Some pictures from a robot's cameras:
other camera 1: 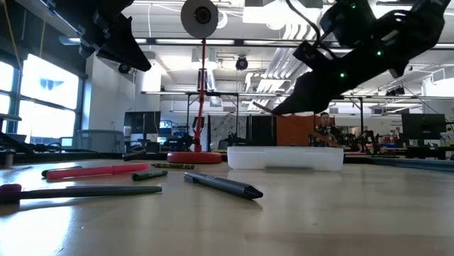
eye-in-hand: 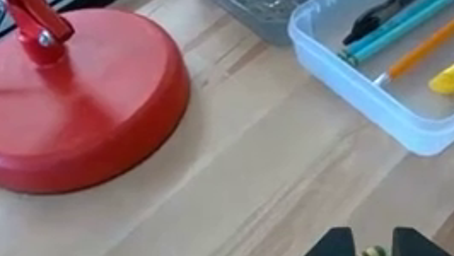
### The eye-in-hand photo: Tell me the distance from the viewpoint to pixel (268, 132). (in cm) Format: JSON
{"result_cm": 35.2}

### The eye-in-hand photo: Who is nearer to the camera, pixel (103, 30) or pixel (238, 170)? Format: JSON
{"result": "pixel (238, 170)"}

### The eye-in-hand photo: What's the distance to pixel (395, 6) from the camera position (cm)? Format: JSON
{"result_cm": 39.6}

